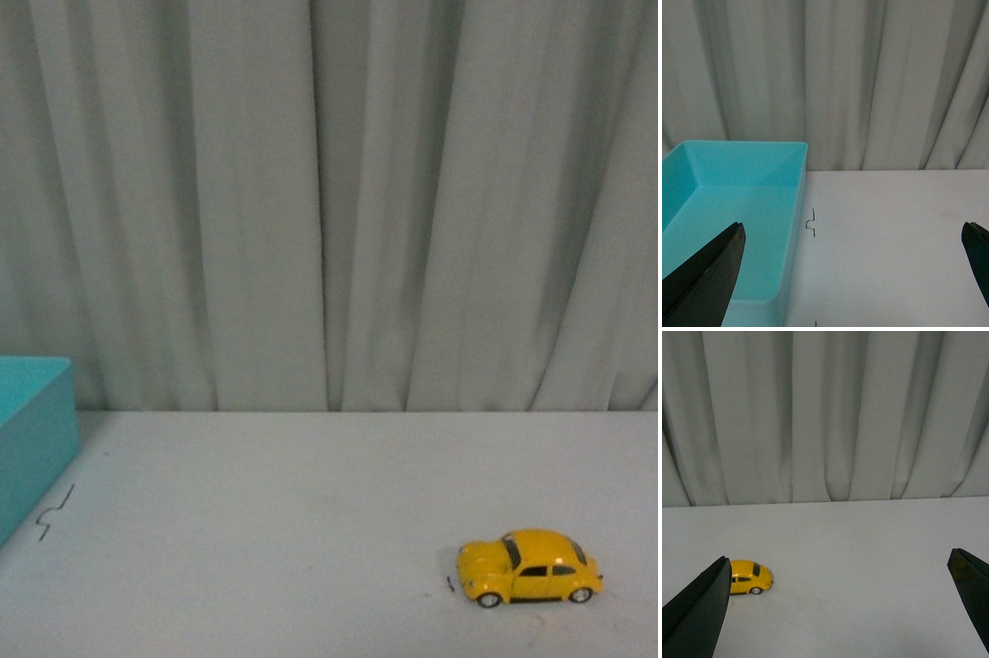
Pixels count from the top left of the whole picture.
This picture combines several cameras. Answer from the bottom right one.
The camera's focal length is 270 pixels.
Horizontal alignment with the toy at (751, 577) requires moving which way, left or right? left
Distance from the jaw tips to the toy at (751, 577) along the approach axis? 193 mm
